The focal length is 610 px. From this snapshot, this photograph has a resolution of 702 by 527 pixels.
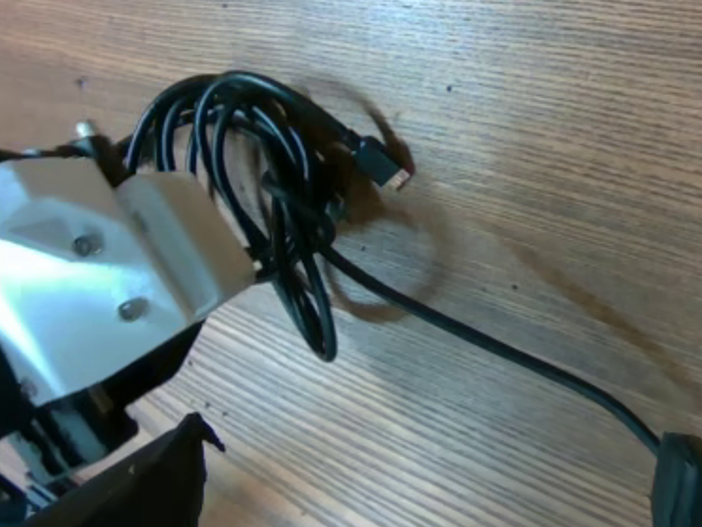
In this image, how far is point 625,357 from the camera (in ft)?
0.792

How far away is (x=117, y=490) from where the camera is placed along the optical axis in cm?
7.7

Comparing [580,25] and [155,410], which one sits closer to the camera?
[580,25]

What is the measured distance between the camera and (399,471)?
33.5cm

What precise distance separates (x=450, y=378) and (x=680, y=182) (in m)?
0.142

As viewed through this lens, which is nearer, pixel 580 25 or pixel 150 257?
pixel 150 257

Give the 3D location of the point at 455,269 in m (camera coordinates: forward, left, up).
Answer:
(0.280, -0.049, -0.003)

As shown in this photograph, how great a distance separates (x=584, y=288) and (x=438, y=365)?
3.40 inches

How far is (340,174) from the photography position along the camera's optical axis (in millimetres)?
307

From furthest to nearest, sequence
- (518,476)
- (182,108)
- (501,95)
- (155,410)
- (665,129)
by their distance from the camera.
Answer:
1. (155,410)
2. (182,108)
3. (518,476)
4. (501,95)
5. (665,129)

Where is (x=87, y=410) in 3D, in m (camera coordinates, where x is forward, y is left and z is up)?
(0.205, 0.081, -0.046)

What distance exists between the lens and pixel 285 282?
1.006 feet

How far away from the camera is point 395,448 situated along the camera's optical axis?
332mm

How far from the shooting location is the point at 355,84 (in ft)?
0.945

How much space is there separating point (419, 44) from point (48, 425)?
20.1 centimetres

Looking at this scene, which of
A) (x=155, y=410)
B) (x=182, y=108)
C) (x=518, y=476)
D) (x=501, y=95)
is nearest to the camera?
(x=501, y=95)

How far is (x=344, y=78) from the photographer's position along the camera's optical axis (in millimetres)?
291

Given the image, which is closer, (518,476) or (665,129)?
(665,129)

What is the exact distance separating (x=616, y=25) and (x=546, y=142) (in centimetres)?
5.1

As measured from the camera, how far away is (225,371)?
15.80 inches

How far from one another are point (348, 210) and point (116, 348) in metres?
0.146

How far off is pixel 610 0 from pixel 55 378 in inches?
8.77

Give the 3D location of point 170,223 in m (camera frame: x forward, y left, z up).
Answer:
(0.186, 0.051, 0.012)
